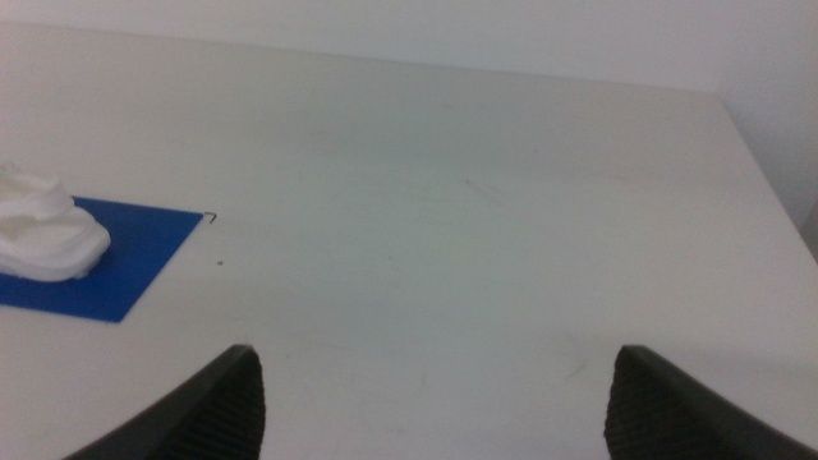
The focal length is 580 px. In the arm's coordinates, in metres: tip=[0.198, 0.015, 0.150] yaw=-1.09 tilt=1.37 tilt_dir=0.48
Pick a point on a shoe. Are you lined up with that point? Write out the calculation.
Shoe: at (46, 235)
Spot straight below the gripper: below the image
Offset right in the image ≈ -0.207 m
Offset up in the image ≈ 0.185 m
Image right, in the arm's axes = (cos(yaw), sin(yaw)) = (cos(-1.09), sin(-1.09)) = (0.462, -0.887)
Image up, in the arm's axes = (-sin(yaw), cos(yaw)) = (0.887, 0.462)
Move = offset right × image right + offset up × image up = -0.207 × (0.462, -0.887) + 0.185 × (0.887, 0.462) = (0.068, 0.269) m
Goal = tip + move = (0.198, 0.015) + (0.068, 0.269) = (0.266, 0.284) m
Length of the move = √(0.068² + 0.269²) = 0.277 m
Lined up (within 0.02 m)? 0.277 ≥ 0.02, so no
